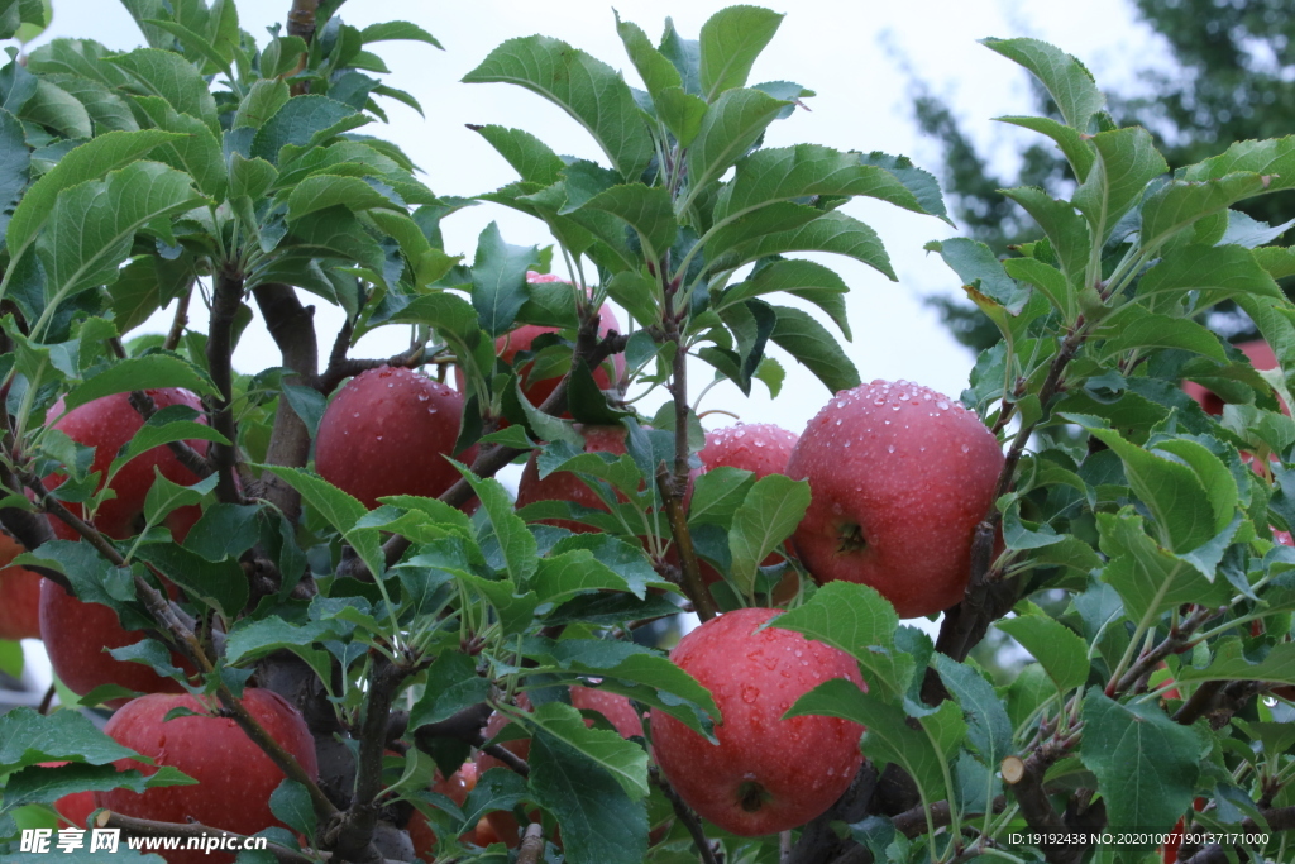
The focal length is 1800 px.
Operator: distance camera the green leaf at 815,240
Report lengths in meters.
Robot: 0.632 metres
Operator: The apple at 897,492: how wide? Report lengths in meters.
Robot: 0.084 metres
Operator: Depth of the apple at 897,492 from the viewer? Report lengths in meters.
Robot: 0.642 metres
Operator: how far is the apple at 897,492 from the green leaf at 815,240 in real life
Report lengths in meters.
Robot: 0.094 metres
